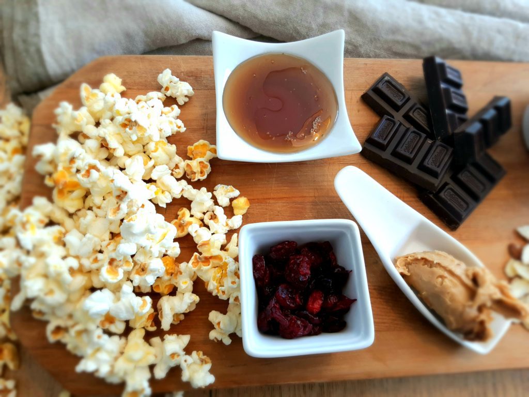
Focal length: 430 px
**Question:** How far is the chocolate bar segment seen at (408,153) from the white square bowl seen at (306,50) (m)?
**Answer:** approximately 0.089 m

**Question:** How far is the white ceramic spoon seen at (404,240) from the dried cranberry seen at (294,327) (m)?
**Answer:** approximately 0.087 m

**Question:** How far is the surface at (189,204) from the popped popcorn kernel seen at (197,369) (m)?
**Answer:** approximately 0.092 m

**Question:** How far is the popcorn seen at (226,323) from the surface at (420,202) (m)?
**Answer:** approximately 0.137 m

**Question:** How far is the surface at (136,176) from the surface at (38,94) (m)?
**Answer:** approximately 0.079 m

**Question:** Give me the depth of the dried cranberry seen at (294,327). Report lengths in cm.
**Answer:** approximately 20.6 cm

